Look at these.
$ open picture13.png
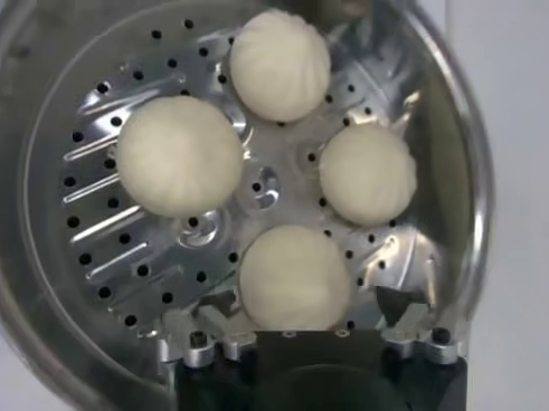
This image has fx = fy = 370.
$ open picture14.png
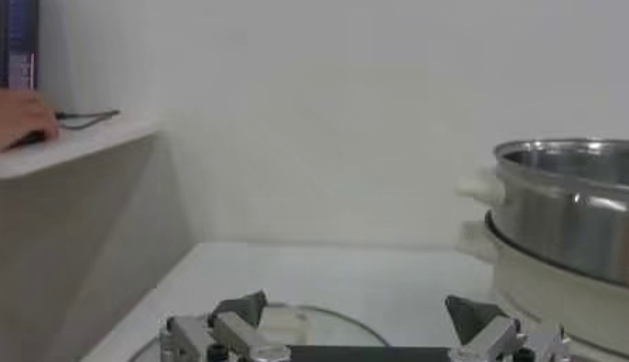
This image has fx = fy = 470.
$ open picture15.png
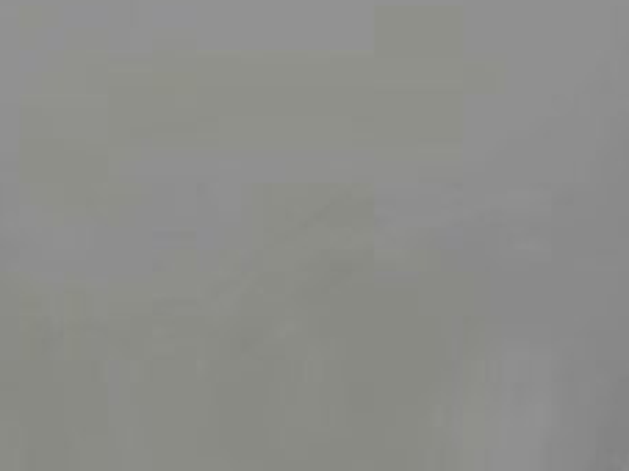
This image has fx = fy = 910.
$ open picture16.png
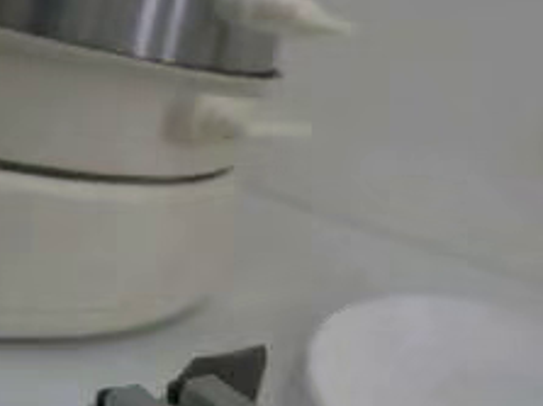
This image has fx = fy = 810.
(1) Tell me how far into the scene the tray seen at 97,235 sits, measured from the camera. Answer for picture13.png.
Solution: 22.8 centimetres, roughly.
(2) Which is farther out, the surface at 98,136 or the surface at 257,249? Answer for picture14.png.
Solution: The surface at 257,249 is farther.
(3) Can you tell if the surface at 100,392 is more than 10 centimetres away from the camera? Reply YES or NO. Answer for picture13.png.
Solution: YES.
